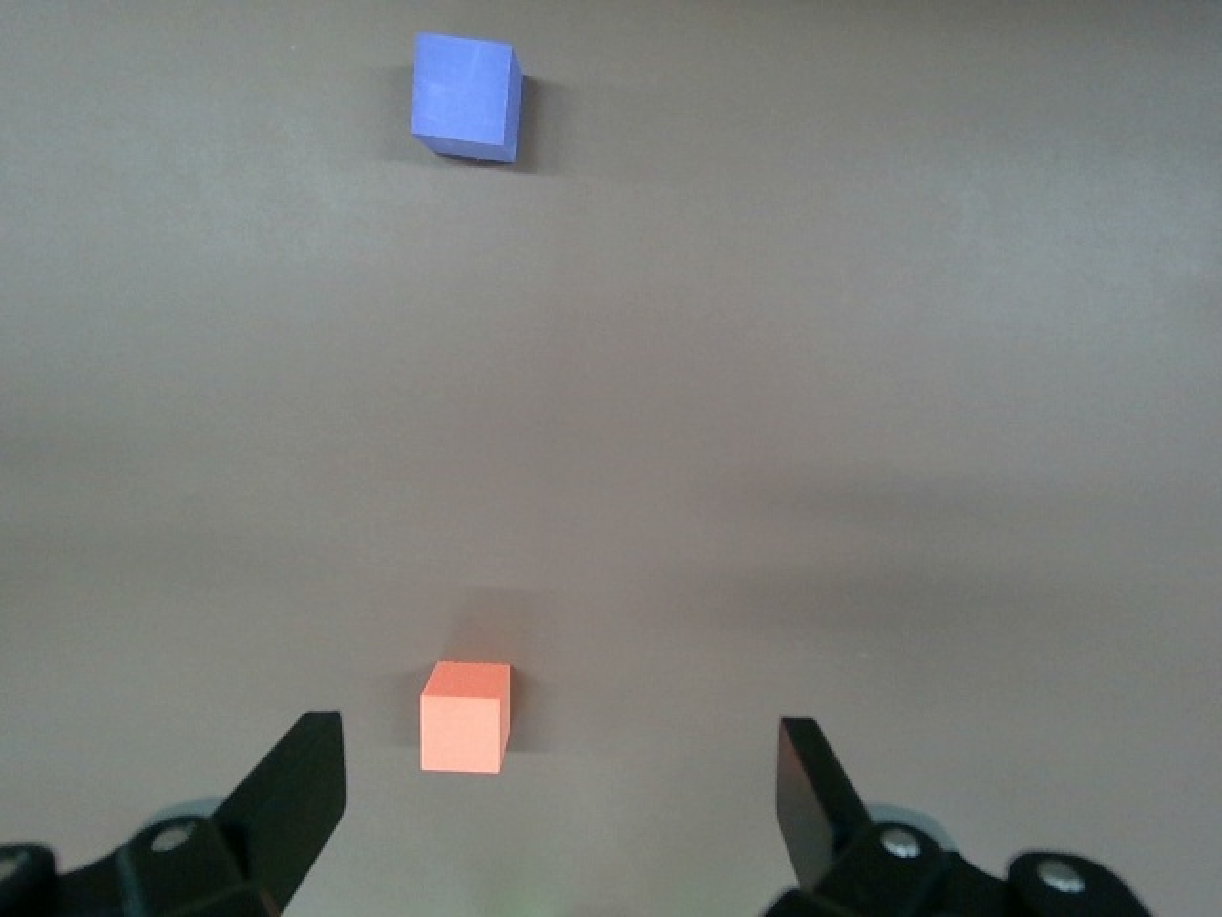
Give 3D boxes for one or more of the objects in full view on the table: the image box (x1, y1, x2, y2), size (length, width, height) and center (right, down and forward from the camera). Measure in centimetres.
1. orange cube: [420, 661, 510, 774]; [6.7, 6.5, 5.7]; [-11.1, 20.1, 58.7] cm

